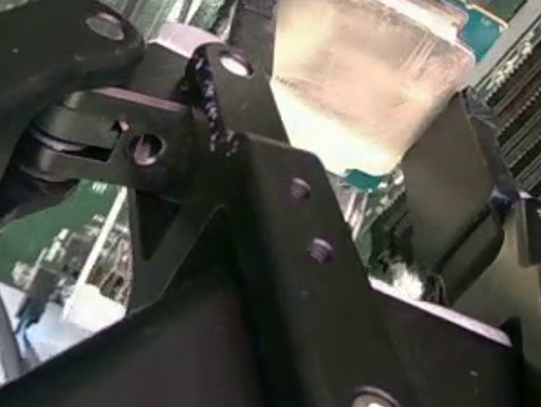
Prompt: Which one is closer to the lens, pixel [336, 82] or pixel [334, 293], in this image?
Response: pixel [334, 293]

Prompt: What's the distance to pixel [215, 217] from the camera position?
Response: 0.092 meters

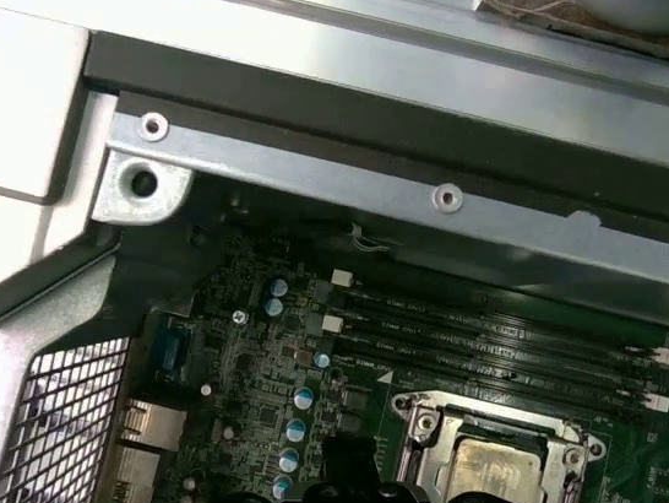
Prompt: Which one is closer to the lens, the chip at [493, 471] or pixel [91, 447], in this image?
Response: pixel [91, 447]

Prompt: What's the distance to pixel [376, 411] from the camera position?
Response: 0.223 meters

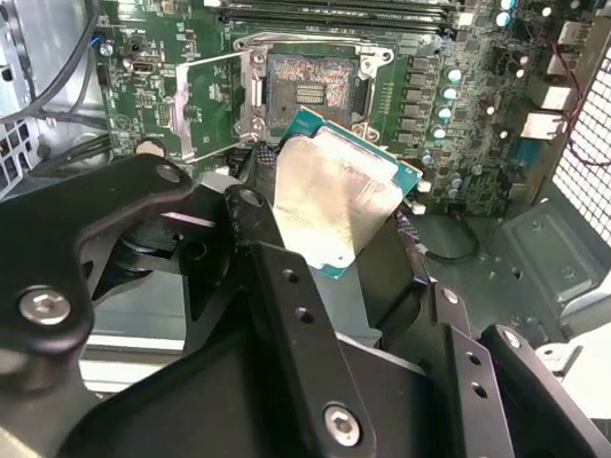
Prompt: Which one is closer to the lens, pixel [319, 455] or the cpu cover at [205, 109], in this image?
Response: pixel [319, 455]

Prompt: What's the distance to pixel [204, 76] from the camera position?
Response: 0.301 meters

